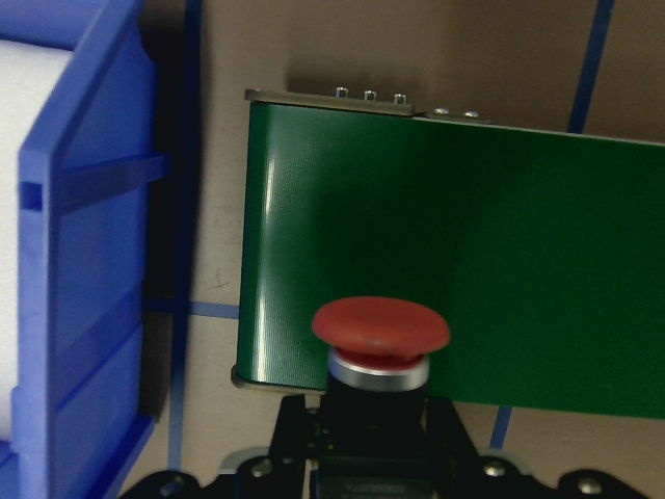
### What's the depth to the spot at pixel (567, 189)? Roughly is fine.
24 cm

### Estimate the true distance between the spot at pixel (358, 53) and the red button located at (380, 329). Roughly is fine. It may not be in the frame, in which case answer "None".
20 cm

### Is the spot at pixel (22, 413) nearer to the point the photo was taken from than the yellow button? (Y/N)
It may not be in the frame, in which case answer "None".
None

